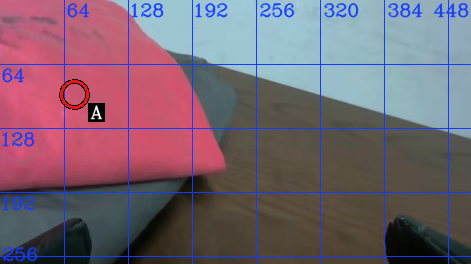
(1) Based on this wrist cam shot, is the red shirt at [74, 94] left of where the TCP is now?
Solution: yes
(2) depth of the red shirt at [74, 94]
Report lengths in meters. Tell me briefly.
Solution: I'd estimate 0.202 meters.
